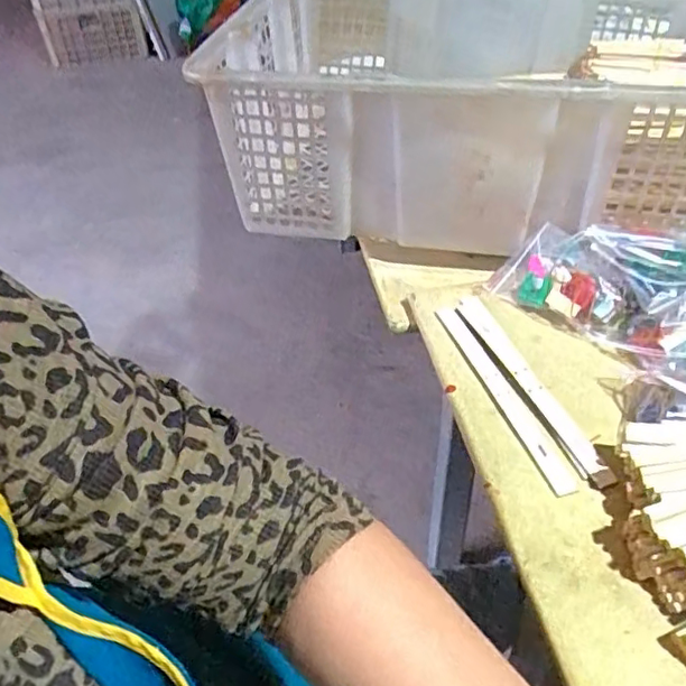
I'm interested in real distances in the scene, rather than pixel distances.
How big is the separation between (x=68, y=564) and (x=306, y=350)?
1378 millimetres

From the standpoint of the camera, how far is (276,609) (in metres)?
0.316

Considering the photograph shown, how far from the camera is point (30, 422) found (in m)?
0.243

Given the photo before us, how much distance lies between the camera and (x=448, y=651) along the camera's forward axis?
288 mm

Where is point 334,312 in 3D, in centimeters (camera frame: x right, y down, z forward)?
(-2.2, -8.2, 173.6)

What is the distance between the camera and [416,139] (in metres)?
0.537

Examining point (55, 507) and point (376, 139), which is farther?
point (376, 139)

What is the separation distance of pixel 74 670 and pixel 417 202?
45.5 cm

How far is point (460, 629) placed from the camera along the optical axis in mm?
299

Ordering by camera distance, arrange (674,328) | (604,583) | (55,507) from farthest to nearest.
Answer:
(674,328)
(604,583)
(55,507)

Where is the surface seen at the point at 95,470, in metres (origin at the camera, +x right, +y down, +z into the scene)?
(-0.099, 0.051, 0.261)

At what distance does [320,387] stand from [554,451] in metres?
1.154

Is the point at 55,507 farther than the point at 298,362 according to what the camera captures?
No

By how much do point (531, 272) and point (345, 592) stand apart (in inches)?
14.06

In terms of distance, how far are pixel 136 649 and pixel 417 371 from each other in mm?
1242

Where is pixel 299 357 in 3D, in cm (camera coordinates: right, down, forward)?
(-10.9, 3.5, 164.6)

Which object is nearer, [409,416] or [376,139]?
[376,139]

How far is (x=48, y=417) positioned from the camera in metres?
0.250

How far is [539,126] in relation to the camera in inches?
19.98

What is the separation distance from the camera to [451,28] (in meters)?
0.798

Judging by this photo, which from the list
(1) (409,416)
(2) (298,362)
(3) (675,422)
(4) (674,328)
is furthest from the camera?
(2) (298,362)

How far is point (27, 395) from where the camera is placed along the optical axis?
24.4cm

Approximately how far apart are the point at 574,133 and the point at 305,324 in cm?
124.8
